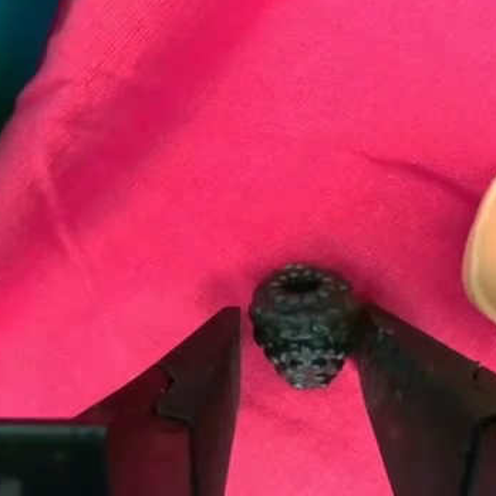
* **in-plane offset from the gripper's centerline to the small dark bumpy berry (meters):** right by 0.002 / up by 0.012
